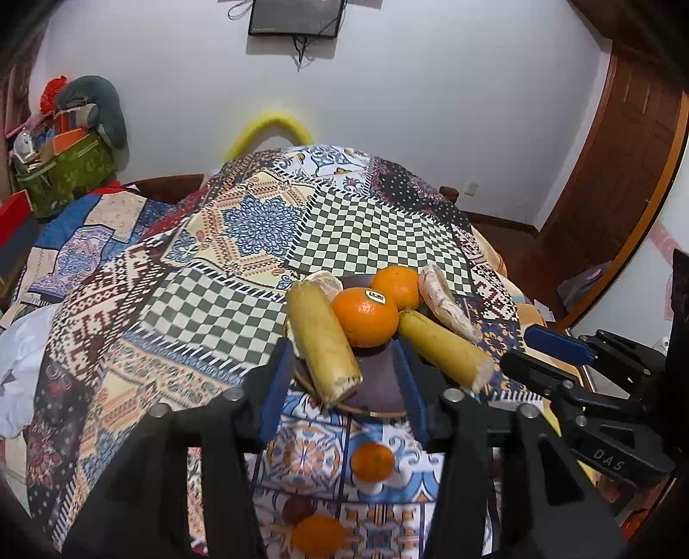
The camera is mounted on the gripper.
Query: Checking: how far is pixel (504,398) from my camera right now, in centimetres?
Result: roughly 22.1 cm
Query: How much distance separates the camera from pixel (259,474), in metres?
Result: roughly 0.153 m
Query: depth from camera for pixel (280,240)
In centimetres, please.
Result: roughly 36.9 cm
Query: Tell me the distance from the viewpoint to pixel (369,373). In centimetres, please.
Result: roughly 23.7 cm
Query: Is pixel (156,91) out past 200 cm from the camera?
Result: no
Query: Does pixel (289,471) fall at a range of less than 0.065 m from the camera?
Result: no
